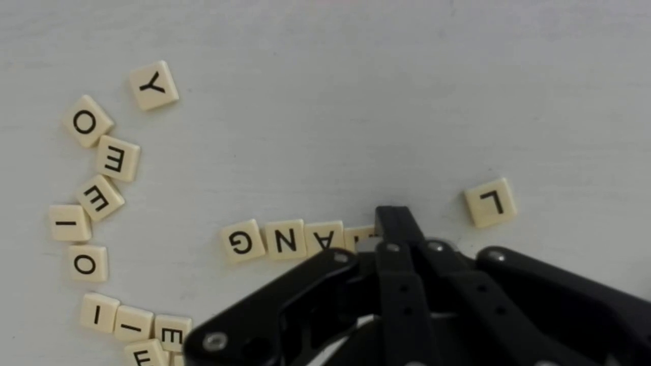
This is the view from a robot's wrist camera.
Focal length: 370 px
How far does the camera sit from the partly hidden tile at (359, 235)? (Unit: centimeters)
approximately 18.0 centimeters
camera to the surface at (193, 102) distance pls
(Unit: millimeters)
approximately 175 millimeters
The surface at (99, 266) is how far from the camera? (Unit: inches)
approximately 7.6 inches
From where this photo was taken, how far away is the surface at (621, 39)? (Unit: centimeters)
approximately 15.6 centimeters
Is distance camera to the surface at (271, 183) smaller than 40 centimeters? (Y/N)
Y
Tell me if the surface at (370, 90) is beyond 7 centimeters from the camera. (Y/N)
Y
